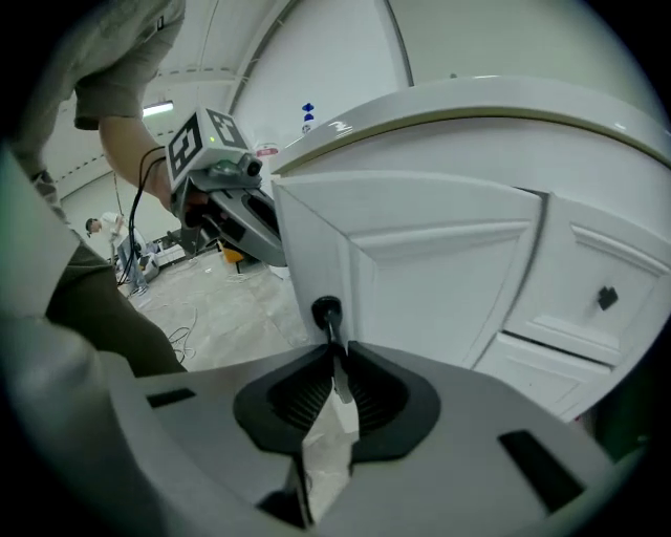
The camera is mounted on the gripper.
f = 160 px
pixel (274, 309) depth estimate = 1020 millimeters
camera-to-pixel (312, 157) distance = 340 millimeters
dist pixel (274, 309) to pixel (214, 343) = 439 millimeters
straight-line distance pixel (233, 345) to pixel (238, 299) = 519 millimeters
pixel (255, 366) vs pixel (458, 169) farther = pixel (458, 169)
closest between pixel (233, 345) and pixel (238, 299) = pixel (233, 345)
